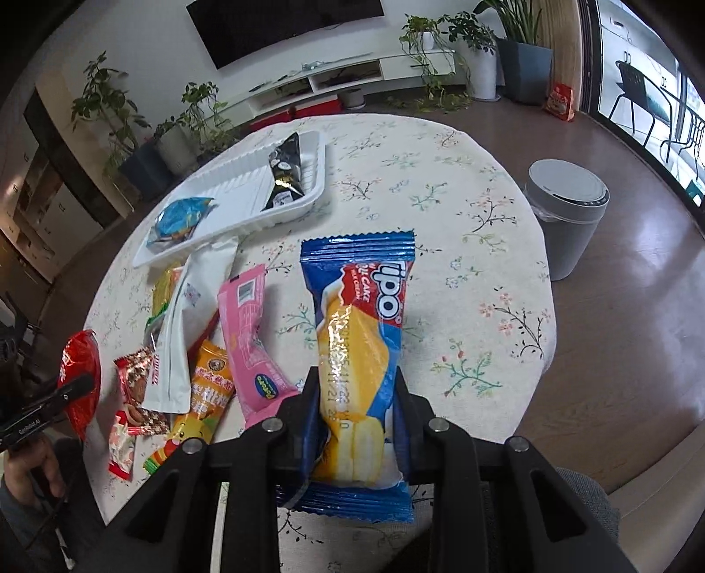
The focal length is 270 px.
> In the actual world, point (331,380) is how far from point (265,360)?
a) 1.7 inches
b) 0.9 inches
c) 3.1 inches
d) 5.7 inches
c) 3.1 inches
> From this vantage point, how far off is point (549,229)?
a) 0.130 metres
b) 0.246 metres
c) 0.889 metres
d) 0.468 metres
d) 0.468 metres
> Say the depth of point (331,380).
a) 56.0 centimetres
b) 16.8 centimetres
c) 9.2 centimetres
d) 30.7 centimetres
c) 9.2 centimetres
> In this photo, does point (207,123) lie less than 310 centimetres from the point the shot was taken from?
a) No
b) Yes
b) Yes
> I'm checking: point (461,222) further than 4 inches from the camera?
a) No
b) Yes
b) Yes
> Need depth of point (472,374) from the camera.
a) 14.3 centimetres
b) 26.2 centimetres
a) 14.3 centimetres
